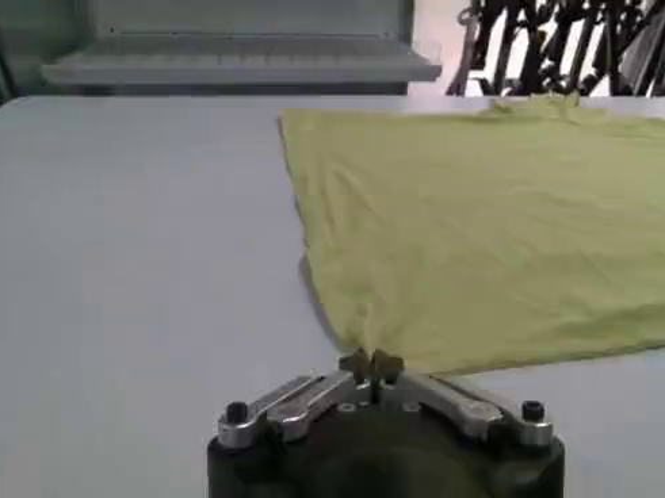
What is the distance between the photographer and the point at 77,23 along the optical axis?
120.9cm

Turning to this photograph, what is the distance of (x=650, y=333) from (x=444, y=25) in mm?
1375

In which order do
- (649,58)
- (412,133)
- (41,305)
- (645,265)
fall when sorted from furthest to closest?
(649,58)
(412,133)
(645,265)
(41,305)

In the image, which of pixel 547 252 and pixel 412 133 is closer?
pixel 547 252

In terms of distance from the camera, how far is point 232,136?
1.604 feet

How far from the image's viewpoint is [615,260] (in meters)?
0.31

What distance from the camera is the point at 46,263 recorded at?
0.29 metres

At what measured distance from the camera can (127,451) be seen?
0.603 ft

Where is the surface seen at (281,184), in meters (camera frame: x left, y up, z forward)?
(0.045, 0.056, 0.393)

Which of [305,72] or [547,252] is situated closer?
[547,252]

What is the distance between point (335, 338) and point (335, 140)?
29.3 centimetres

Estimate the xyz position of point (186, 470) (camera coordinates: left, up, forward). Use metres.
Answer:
(0.058, -0.088, 0.178)

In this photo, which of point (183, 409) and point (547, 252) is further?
point (547, 252)

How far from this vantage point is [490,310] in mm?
260

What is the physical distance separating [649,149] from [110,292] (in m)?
0.56

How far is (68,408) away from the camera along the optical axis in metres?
0.20

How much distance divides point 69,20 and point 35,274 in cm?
119.1

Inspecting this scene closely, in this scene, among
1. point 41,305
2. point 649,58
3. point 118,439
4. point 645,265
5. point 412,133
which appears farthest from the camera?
point 649,58

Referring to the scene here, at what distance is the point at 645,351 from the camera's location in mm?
239

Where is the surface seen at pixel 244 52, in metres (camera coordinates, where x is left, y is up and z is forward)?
(0.223, 0.501, 1.145)

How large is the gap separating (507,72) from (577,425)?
1248 millimetres

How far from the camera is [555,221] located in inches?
13.87

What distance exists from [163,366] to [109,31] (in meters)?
1.33
